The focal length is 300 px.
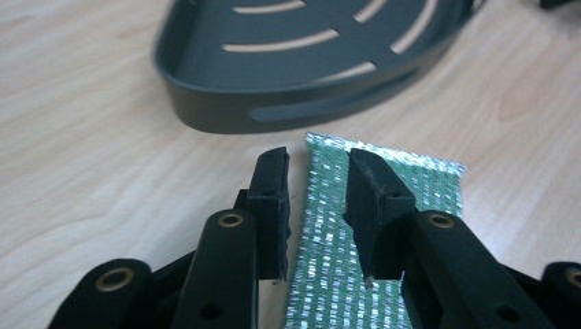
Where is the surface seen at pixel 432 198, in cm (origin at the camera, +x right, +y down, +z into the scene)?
(8.2, 1.9, 17.1)

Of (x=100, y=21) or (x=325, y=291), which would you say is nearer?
(x=325, y=291)

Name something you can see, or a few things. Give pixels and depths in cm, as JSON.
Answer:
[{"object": "dark fan-shaped tray", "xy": [302, 62], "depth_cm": 21.1}, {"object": "desk", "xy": [82, 137], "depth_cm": 17.3}]

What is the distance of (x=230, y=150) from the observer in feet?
0.58

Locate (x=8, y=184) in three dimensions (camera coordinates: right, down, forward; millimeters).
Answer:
(-151, 10, 158)

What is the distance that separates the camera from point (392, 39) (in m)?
0.23

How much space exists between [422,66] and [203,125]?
14.8cm

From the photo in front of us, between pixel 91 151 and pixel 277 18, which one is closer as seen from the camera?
pixel 91 151

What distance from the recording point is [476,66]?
0.743 ft

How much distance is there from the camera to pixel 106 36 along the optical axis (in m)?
0.21

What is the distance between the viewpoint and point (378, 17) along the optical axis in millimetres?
239

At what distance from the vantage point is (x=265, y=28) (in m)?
0.22

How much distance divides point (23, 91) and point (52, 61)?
0.03 meters

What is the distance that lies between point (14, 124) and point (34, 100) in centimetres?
1.8

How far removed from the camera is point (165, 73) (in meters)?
0.15

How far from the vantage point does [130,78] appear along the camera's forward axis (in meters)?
0.19

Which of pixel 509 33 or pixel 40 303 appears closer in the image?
pixel 40 303

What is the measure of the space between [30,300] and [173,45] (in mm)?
148
